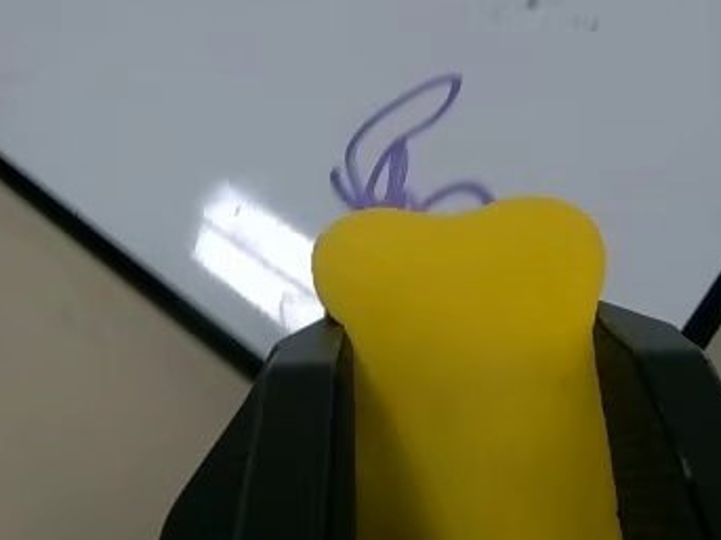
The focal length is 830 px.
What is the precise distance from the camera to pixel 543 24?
0.188 m

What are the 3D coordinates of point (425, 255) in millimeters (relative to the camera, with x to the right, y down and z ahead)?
(8, -2, 101)

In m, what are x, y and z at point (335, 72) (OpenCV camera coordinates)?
(-0.006, -0.046, 0.194)

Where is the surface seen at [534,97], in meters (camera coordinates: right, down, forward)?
(0.039, -0.039, 0.184)

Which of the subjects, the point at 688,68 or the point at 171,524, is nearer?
the point at 171,524

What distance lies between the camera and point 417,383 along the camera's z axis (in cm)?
9.3

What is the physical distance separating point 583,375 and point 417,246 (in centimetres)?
2.5

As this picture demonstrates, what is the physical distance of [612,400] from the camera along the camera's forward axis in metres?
0.087

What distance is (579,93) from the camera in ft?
0.596

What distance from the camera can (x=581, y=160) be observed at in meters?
0.177

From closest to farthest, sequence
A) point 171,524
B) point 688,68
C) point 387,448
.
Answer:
point 171,524
point 387,448
point 688,68

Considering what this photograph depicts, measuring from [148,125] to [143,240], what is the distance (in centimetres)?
2.9

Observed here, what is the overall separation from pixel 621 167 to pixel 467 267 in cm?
8.9

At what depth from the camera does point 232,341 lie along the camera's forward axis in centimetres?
17.8

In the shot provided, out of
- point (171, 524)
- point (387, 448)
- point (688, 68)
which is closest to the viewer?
point (171, 524)

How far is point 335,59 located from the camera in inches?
7.68

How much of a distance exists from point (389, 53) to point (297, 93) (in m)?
0.023

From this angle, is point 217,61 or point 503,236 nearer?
point 503,236

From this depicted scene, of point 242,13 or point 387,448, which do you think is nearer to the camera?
point 387,448

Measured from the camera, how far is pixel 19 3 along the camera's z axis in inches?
8.50

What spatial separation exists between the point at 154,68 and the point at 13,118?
3.7 cm

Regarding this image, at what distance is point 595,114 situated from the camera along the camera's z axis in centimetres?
18.0

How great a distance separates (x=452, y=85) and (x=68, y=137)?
93 mm
